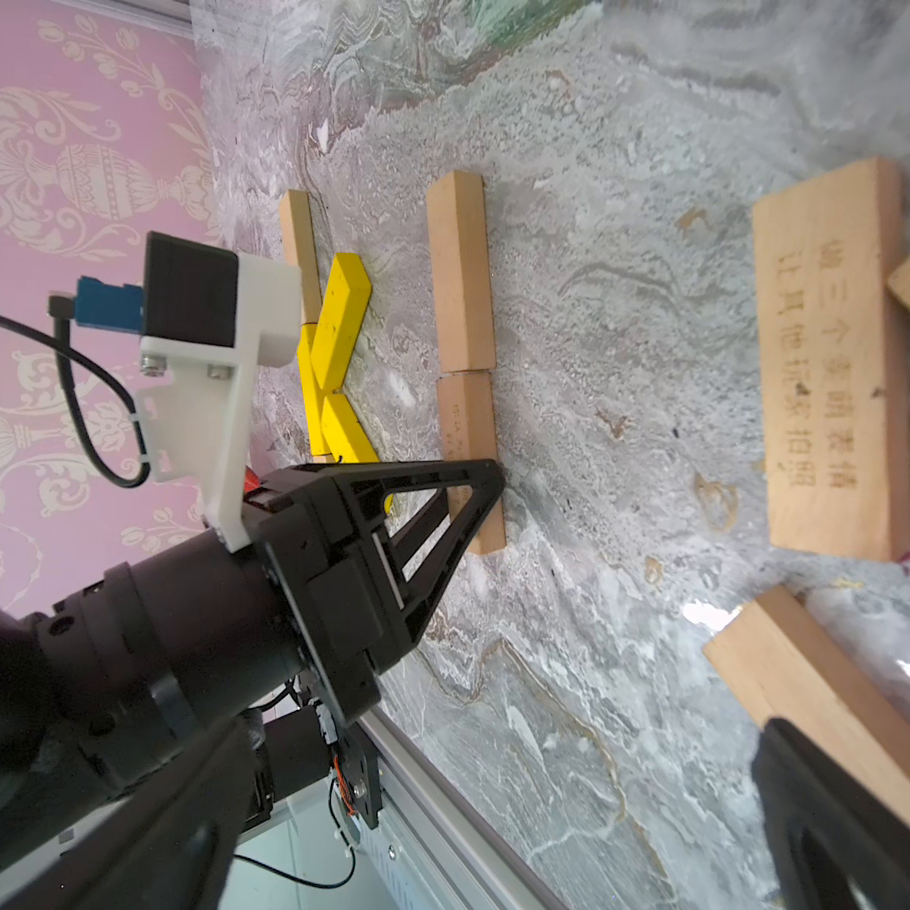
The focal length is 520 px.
Could you tell me the side and height adjustment to line the gripper up with the wooden block at (828, 229) in centimetres?
Right by 6.7 cm; up by 7.9 cm
From the fingertips, how far forward (along the gripper axis) is the wooden block at (828, 229) in centimetres?
About 5.2 cm
